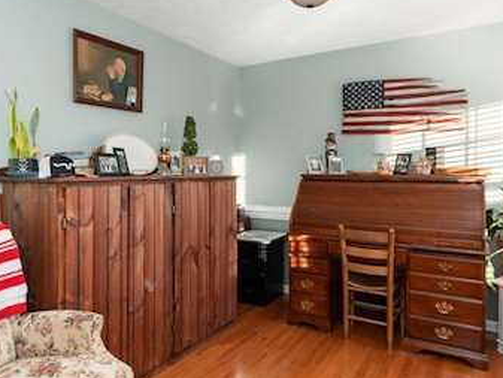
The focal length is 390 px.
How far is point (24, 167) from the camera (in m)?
2.141
